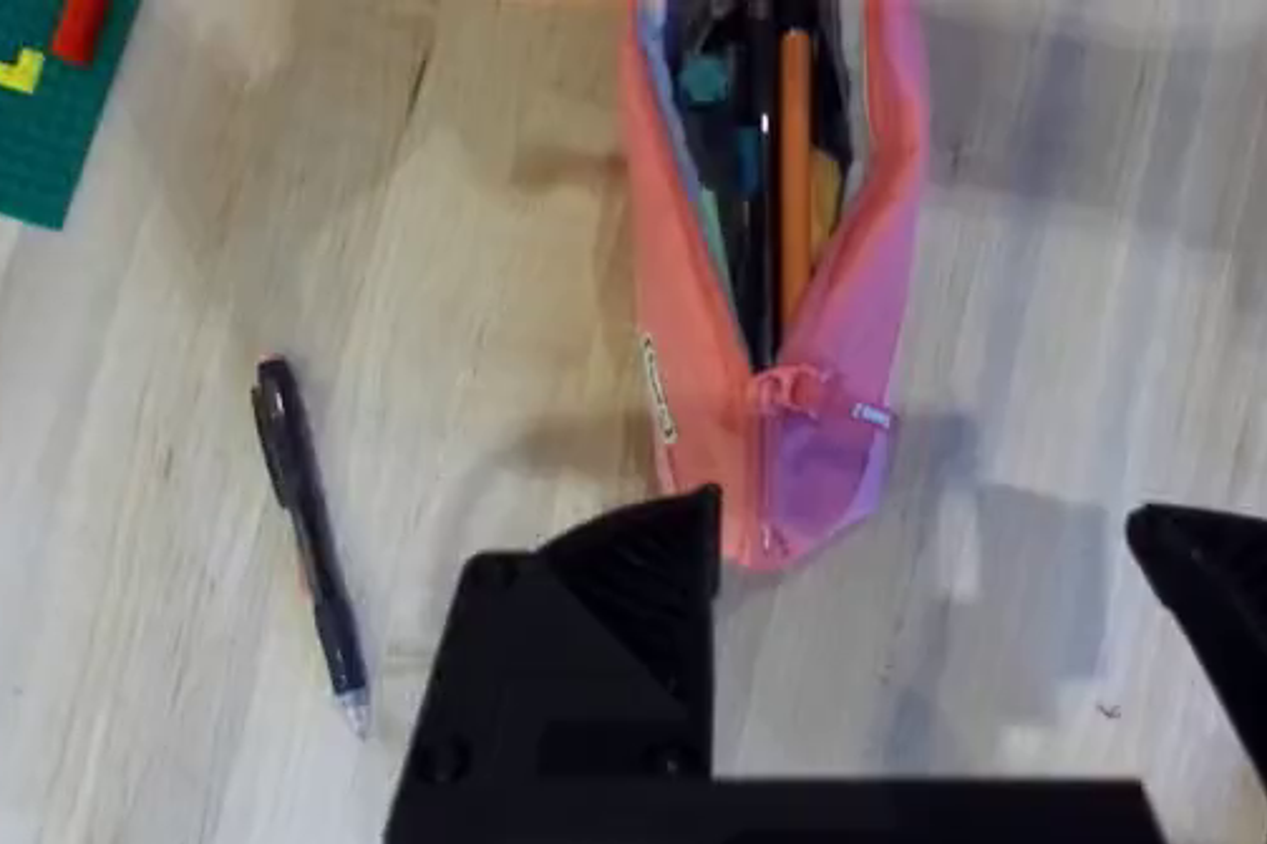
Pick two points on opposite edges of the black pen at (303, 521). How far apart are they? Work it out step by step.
Real span ≈ 14.1 cm
Edge pixels: (267, 362), (352, 730)
Apparent span = √((352 − 267)² + (730 − 362)²) = 378 px
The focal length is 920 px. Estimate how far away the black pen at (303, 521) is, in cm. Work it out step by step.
Depth = focal length × real span / apparent span = 920 × 14.1 / 378 = 34.3 cm
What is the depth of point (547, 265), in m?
0.354
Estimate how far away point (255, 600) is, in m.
0.346
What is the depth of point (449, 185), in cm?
35.7
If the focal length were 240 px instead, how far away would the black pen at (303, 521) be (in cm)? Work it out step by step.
Depth = focal length × real span / apparent span = 240 × 14.1 / 378 = 9.0 cm
